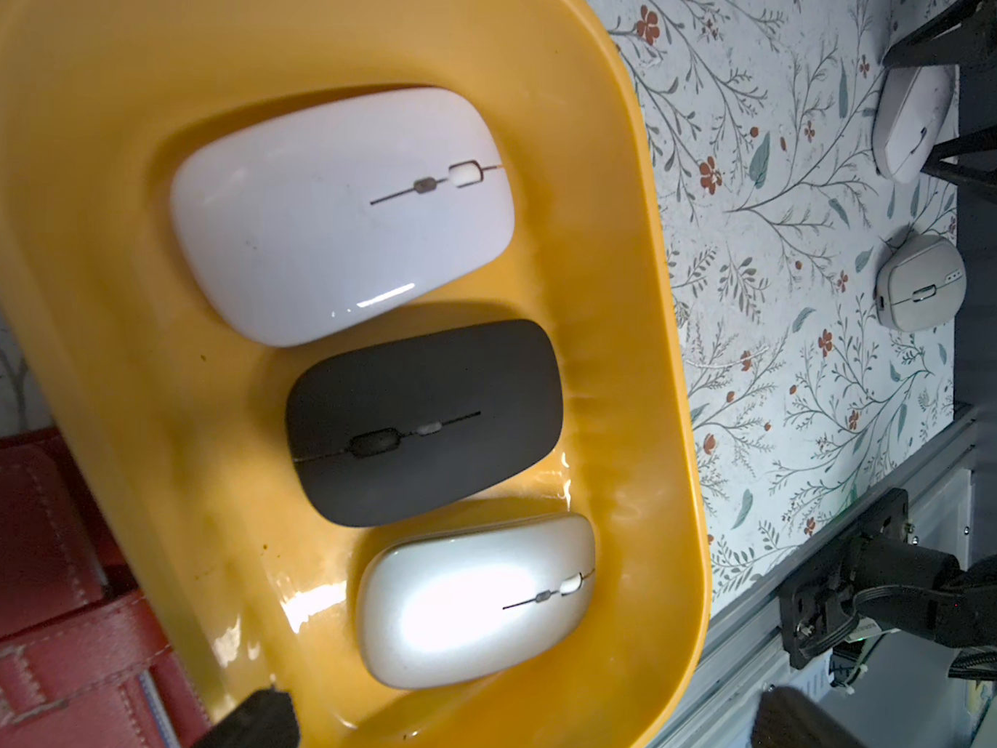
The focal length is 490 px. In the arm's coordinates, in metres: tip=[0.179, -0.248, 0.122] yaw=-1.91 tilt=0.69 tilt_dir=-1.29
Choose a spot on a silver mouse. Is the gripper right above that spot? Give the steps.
Silver mouse: at (472, 597)
Going straight down, the gripper lands at: (370, 568)
Error right in the picture ≈ 0.035 m
Error up in the picture ≈ -0.014 m
Picture right, in the arm's axes = (cos(yaw), sin(yaw)) = (cos(-1.91), sin(-1.91)) = (-0.333, -0.943)
Picture up, in the arm's axes = (-sin(yaw), cos(yaw)) = (0.943, -0.333)
Move = error right × picture right + error up × picture up = 0.035 × (-0.333, -0.943) + (-0.014) × (0.943, -0.333) = (-0.025, -0.028) m
New position = tip + move = (0.179, -0.248) + (-0.025, -0.028) = (0.154, -0.276) m
Distance to move = √((-0.025)² + (-0.028)²) = 0.038 m
Lined up (within 0.02 m)? 0.038 ≥ 0.02, so no
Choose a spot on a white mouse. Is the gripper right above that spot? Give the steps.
White mouse: at (346, 204)
Going straight down, the gripper lands at: (370, 568)
Error right in the picture ≈ -0.009 m
Error up in the picture ≈ 0.108 m
Picture right, in the arm's axes = (cos(yaw), sin(yaw)) = (cos(-1.91), sin(-1.91)) = (-0.333, -0.943)
Picture up, in the arm's axes = (-sin(yaw), cos(yaw)) = (0.943, -0.333)
Move = error right × picture right + error up × picture up = -0.009 × (-0.333, -0.943) + 0.108 × (0.943, -0.333) = (0.105, -0.027) m
New position = tip + move = (0.179, -0.248) + (0.105, -0.027) = (0.284, -0.275) m
Distance to move = √(0.105² + (-0.027)²) = 0.108 m
Lined up (within 0.02 m)? 0.108 ≥ 0.02, so no
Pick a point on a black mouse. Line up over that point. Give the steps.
Black mouse: at (429, 416)
Going straight down, the gripper lands at: (370, 568)
Error right in the picture ≈ 0.016 m
Error up in the picture ≈ 0.050 m
Picture right, in the arm's axes = (cos(yaw), sin(yaw)) = (cos(-1.91), sin(-1.91)) = (-0.333, -0.943)
Picture up, in the arm's axes = (-sin(yaw), cos(yaw)) = (0.943, -0.333)
Move = error right × picture right + error up × picture up = 0.016 × (-0.333, -0.943) + 0.050 × (0.943, -0.333) = (0.042, -0.032) m
New position = tip + move = (0.179, -0.248) + (0.042, -0.032) = (0.221, -0.280) m
Distance to move = √(0.042² + (-0.032)²) = 0.053 m
Lined up before the move (within 0.02 m)? 0.053 ≥ 0.02, so no
